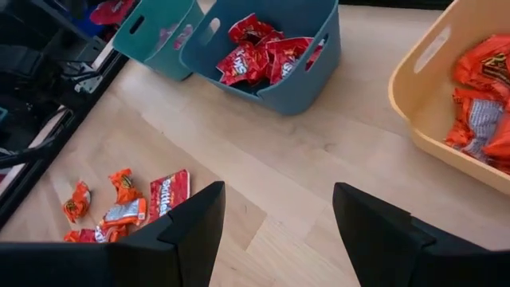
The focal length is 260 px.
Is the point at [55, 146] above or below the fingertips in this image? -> Above
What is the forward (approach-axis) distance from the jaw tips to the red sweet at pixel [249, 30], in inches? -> 12.1 inches
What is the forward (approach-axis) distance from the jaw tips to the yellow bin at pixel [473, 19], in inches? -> 5.6 inches
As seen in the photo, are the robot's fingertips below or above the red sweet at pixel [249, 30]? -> Below
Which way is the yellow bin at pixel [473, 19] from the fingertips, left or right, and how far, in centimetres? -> Right 17.1 centimetres
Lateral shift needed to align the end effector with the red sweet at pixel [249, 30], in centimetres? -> Left 2.2 centimetres
